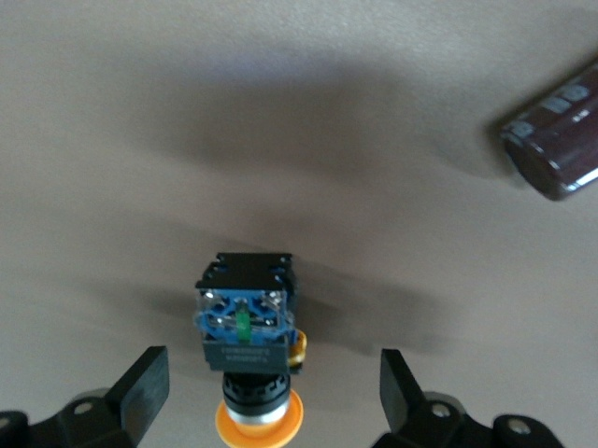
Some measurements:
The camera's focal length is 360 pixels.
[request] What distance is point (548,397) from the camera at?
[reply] 17.1cm
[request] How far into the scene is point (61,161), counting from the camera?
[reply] 14.0cm
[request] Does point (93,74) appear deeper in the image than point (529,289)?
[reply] no
